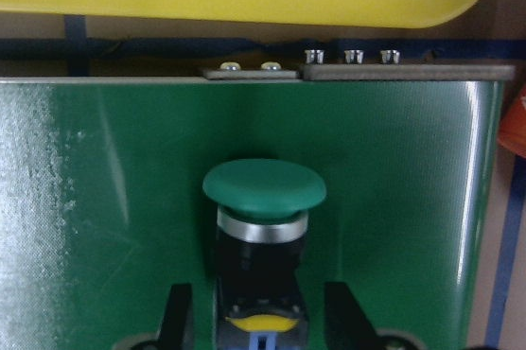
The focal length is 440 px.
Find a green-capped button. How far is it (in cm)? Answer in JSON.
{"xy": [262, 189], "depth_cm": 14.3}
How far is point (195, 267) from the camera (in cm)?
16.8
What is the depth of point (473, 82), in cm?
15.8
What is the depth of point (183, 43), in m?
0.212
